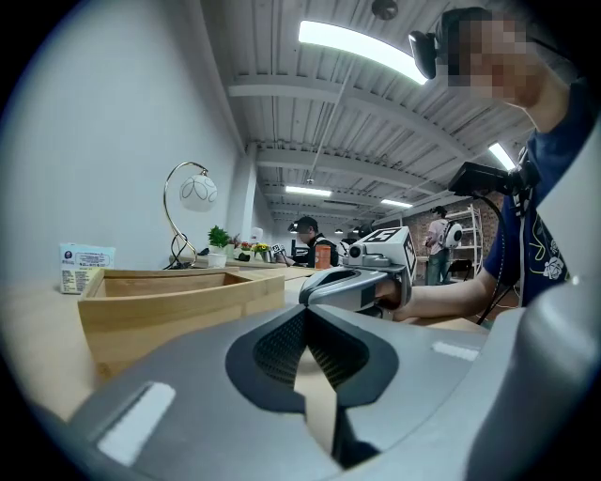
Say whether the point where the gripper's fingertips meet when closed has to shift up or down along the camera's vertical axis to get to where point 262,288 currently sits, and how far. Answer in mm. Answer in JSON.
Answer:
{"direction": "down", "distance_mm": 39}

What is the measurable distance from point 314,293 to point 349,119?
9.576 feet

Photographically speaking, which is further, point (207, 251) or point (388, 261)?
point (207, 251)

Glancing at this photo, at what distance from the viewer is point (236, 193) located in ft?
8.005

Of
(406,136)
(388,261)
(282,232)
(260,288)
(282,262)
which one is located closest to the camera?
(388,261)

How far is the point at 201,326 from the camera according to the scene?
4.94 inches

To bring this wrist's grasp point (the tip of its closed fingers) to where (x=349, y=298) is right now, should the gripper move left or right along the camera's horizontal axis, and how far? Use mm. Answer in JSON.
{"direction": "right", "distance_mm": 37}

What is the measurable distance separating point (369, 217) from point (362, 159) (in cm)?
267.1

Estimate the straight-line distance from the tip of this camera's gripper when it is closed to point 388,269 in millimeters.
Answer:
108

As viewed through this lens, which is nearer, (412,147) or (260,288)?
(260,288)

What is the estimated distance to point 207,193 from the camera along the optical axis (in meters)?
0.410

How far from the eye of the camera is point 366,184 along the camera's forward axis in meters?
3.924

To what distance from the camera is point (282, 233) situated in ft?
15.858

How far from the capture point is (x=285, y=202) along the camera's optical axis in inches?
192.33

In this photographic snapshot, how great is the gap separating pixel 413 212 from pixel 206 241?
20.536 ft

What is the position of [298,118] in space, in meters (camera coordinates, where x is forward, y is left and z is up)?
(2.063, 0.080, 2.130)

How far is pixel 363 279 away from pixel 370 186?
4671 mm

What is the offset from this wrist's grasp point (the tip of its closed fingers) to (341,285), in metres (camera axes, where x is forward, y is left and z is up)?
(0.021, -0.030, 0.009)

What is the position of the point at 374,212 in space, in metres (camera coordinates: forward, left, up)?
(5.139, -2.788, 1.028)

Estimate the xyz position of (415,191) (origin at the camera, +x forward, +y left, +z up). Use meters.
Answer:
(3.719, -3.621, 1.541)

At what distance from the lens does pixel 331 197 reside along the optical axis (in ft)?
14.790

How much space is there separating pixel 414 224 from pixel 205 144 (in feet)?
20.955

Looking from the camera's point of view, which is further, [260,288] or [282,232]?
[282,232]

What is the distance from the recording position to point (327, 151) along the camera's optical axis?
9.478 feet

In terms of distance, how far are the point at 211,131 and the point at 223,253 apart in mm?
1586

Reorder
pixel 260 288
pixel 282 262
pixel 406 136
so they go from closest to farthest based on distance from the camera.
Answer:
1. pixel 260 288
2. pixel 282 262
3. pixel 406 136

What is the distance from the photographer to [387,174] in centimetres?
304.9
